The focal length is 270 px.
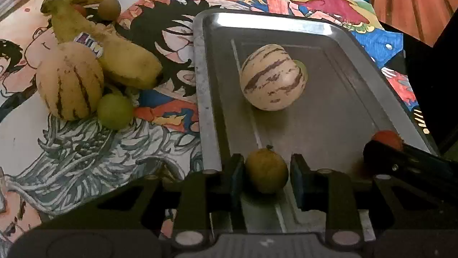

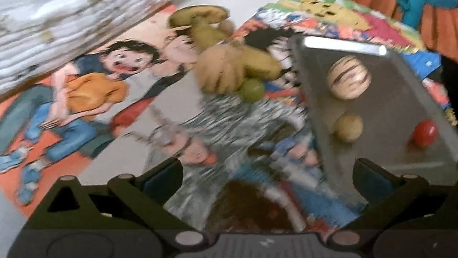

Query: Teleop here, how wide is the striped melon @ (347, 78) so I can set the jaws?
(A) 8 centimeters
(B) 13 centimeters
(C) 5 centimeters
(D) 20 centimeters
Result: C
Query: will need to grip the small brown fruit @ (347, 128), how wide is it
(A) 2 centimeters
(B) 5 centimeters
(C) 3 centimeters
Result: C
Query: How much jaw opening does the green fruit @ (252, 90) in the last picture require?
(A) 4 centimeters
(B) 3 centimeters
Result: B
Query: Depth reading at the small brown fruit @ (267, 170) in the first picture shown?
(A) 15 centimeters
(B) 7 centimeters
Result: A
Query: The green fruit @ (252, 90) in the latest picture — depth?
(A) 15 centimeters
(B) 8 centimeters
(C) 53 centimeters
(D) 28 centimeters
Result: D
